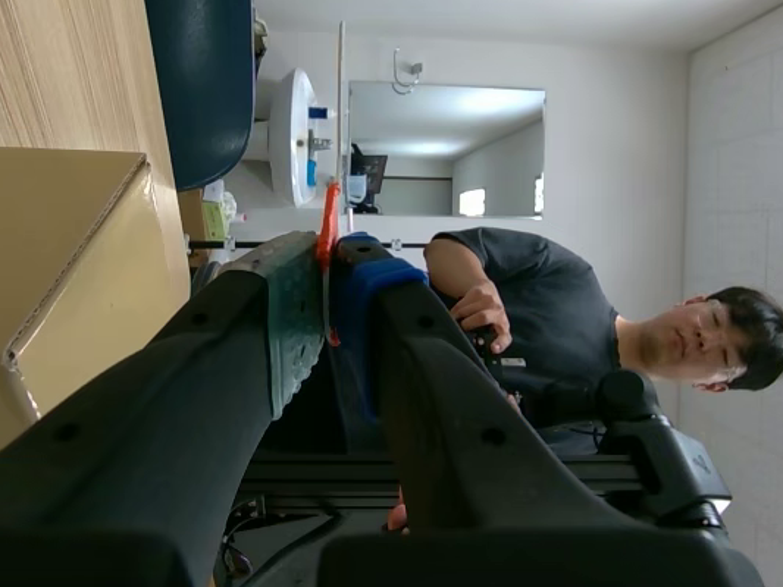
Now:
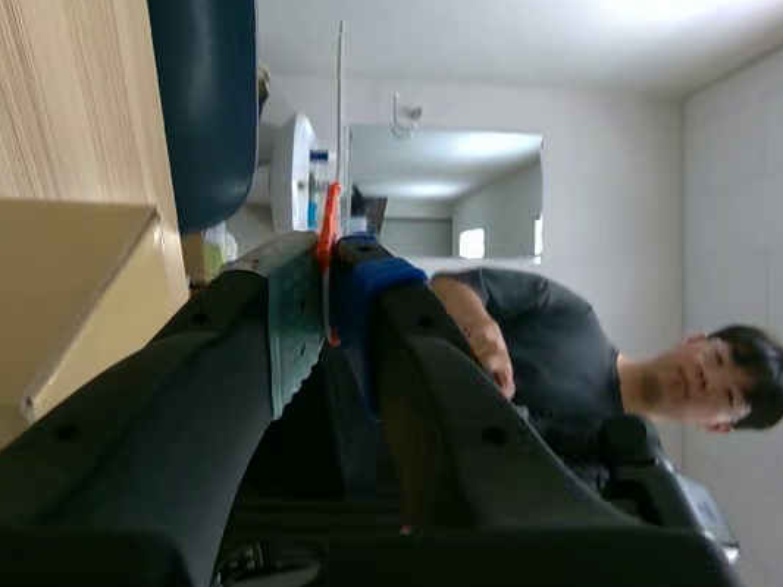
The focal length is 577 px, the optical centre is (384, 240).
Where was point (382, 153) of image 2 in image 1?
[382, 110]
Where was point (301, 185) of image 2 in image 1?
[300, 143]
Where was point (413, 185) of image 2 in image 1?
[414, 143]
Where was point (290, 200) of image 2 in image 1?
[289, 159]
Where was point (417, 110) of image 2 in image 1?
[418, 66]
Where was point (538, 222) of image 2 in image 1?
[539, 181]
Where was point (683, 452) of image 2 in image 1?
[679, 408]
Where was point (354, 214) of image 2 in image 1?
[354, 174]
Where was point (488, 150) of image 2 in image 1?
[490, 107]
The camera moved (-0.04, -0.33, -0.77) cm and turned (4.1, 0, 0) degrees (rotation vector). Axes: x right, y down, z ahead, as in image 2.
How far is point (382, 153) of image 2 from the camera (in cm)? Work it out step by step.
Same point in image 1: (382, 110)
Lens distortion: small
Corrected for the turn = (382, 110) rotated by (-4.1, 0, 0) degrees = (382, 153)
Disparity in x = 382 - 382 = 0 px, too small to triangulate
Depth: about 287.4 cm
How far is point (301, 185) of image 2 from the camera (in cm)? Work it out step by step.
Same point in image 1: (300, 143)
Lens distortion: small
Corrected for the turn = (300, 143) rotated by (-4.1, 0, 0) degrees = (301, 185)
Disparity in x = 301 - 301 = 0 px, too small to triangulate
Depth: about 249.8 cm
